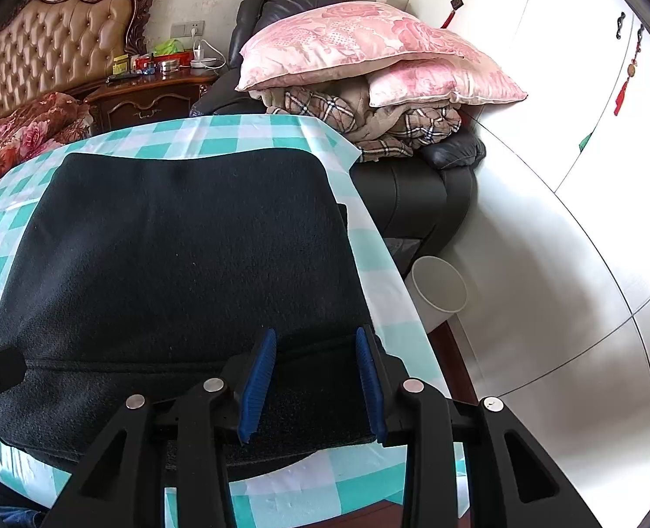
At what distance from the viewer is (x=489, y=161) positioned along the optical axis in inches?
28.44

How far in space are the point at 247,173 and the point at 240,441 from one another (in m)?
0.21

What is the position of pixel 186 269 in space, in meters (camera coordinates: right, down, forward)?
(-0.089, 0.003, 0.156)

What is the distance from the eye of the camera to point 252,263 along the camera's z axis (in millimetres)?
158

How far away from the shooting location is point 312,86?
58.2cm

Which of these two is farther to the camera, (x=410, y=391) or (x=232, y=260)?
(x=232, y=260)

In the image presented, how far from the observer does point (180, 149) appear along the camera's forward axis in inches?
13.22

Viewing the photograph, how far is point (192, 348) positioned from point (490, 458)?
133mm

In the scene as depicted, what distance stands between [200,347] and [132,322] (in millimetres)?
55

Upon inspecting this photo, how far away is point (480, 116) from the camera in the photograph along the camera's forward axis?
71.2cm

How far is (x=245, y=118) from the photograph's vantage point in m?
0.44

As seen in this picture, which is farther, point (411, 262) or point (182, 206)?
point (411, 262)

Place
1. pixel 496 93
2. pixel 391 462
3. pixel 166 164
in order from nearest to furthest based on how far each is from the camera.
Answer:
pixel 391 462, pixel 166 164, pixel 496 93

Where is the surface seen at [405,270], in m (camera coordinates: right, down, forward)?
(0.291, 0.021, 0.936)

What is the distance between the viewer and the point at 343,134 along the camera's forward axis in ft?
2.09

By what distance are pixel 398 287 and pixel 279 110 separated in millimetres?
503

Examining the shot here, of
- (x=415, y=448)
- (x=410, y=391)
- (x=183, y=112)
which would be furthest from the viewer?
(x=183, y=112)

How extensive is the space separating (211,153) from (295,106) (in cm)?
31.9

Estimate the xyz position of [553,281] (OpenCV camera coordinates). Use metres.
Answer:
(0.637, 0.043, 0.545)

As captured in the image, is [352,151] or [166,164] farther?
[352,151]

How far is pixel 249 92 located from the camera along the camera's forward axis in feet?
1.79

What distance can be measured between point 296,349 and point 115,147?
47.4 centimetres

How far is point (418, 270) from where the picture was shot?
2.913 feet
